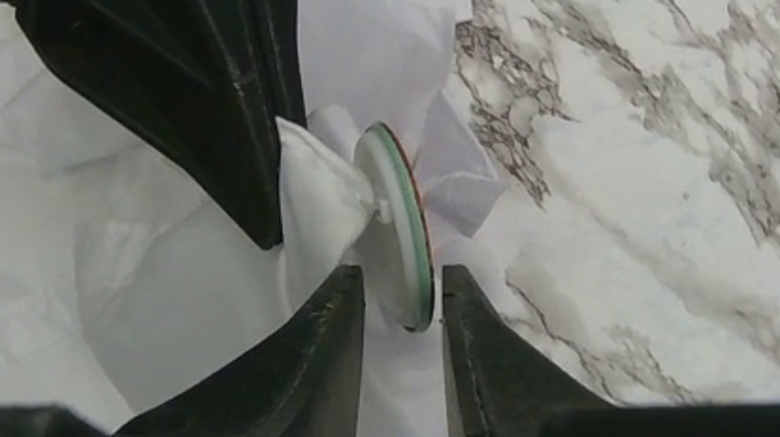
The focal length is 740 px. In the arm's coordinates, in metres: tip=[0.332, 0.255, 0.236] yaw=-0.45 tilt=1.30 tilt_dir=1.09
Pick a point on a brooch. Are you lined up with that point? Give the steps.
Brooch: at (398, 225)
Going straight down, the gripper lands at: (396, 301)
Gap right in the picture ≈ 0.000 m
Gap up in the picture ≈ 0.013 m
Picture right, in the arm's axes = (cos(yaw), sin(yaw)) = (cos(-0.45), sin(-0.45)) = (0.900, -0.435)
Picture up, in the arm's axes = (-sin(yaw), cos(yaw)) = (0.435, 0.900)
Move = gap right · picture right + gap up · picture up = 0.000 · (0.900, -0.435) + 0.013 · (0.435, 0.900) = (0.006, 0.012) m
Goal = tip + move = (0.332, 0.255) + (0.006, 0.012) = (0.338, 0.267) m
Length of the move = √(0.006² + 0.012²) = 0.013 m
Lined up (within 0.02 m)? 0.013 < 0.02, so yes
